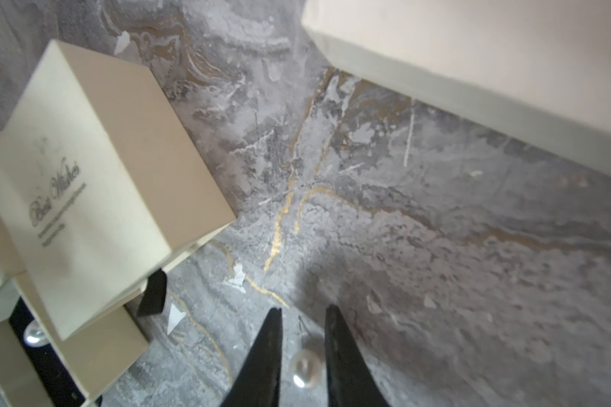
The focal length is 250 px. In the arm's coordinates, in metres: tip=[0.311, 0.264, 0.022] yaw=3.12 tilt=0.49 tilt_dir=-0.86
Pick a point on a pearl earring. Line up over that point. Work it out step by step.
Pearl earring: pixel (34, 336)
Going straight down, the gripper lands at: (315, 307)
Offset right in the image ≈ -0.140 m
Offset up in the image ≈ -0.029 m
Image right, in the arm's axes = (cos(yaw), sin(yaw)) = (cos(3.12), sin(3.12)) = (-1.000, 0.022)
Image up, in the arm's axes = (-sin(yaw), cos(yaw)) = (-0.022, -1.000)
Move = offset right · image right + offset up · image up = -0.140 · (-1.000, 0.022) + (-0.029) · (-0.022, -1.000) = (0.141, 0.026) m
Target = tip + move = (0.311, 0.264) + (0.141, 0.026) = (0.452, 0.290) m
Length of the move = √(0.141² + 0.026²) = 0.143 m
Lined up to begin with (within 0.02 m)? 0.143 ≥ 0.02, so no
